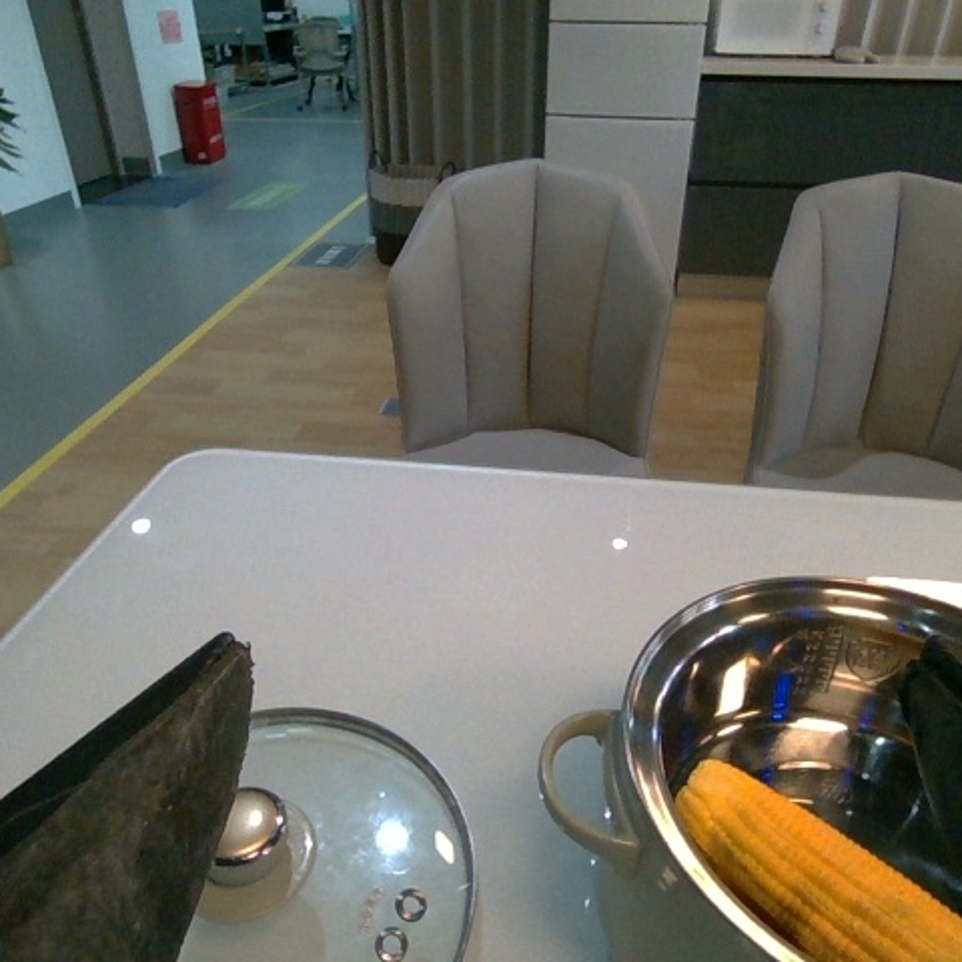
Left/right offset of the corn with respect to the end effector?
A: right 124 mm B: left 124 mm
A
Are my finger tips less than 800 mm off from the pot at x=774, y=676?
A: No B: Yes
B
How much higher or lower than the tool line is the corn, as seen by the wrist camera?
A: down 221 mm B: up 221 mm
A
How far does the TCP still need to travel forward to reach the level of the corn?
A: 109 mm B: 52 mm
A
